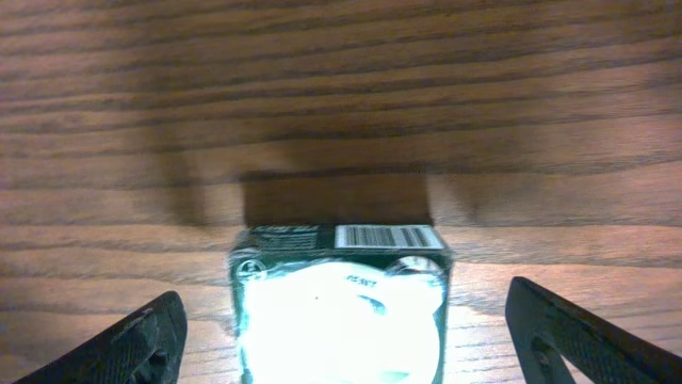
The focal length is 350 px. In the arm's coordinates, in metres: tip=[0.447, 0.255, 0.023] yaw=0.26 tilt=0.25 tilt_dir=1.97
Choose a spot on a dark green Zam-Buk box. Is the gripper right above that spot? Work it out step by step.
Dark green Zam-Buk box: pixel (342, 286)
Spot straight below the gripper: (337, 317)
Offset right in the image: about 0.002 m
Offset up in the image: about 0.011 m
Image right, in the arm's axes = (cos(yaw), sin(yaw)) = (cos(0.26), sin(0.26)) = (0.966, 0.257)
Image up, in the arm's axes = (-sin(yaw), cos(yaw)) = (-0.257, 0.966)
Move = offset right * image right + offset up * image up = 0.002 * (0.966, 0.257) + 0.011 * (-0.257, 0.966) = (-0.001, 0.011) m
Goal = tip + move = (0.447, 0.255) + (-0.001, 0.011) = (0.446, 0.266) m
Distance to move = sqrt((-0.001)^2 + 0.011^2) = 0.011 m
Lined up (within 0.02 m)? 0.011 < 0.02, so yes
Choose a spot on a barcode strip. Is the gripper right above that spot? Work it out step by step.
Barcode strip: pixel (356, 236)
Spot straight below the gripper: (337, 317)
Offset right in the image: about 0.005 m
Offset up in the image: about 0.020 m
Image right, in the arm's axes = (cos(yaw), sin(yaw)) = (cos(0.26), sin(0.26)) = (0.966, 0.257)
Image up, in the arm's axes = (-sin(yaw), cos(yaw)) = (-0.257, 0.966)
Move = offset right * image right + offset up * image up = 0.005 * (0.966, 0.257) + 0.020 * (-0.257, 0.966) = (0.000, 0.021) m
Goal = tip + move = (0.447, 0.255) + (0.000, 0.021) = (0.447, 0.276) m
Distance to move = sqrt(0.000^2 + 0.021^2) = 0.021 m
Lined up (within 0.02 m)? 0.021 >= 0.02, so no
